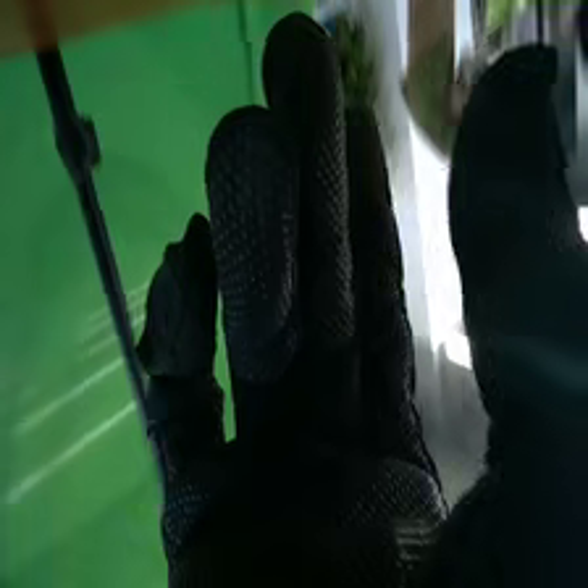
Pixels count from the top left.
Question: What is the distance between the camera and the point at 93,557 (centimetres)?
Answer: 105.9 cm

Question: the point at 400,164 vs the point at 177,198, which is further away
Answer: the point at 400,164

Question: Find the real distance, not the image one, between the point at 389,40 and the point at 248,27. In centimetres, please.
Answer: 116.9 cm

Question: Is the point at 248,27 nearer the camera than the point at 389,40 is? Answer yes or no.
Answer: yes

Question: Is the point at 150,219 in excess of 200 cm from the lens? Answer yes or no.
Answer: no

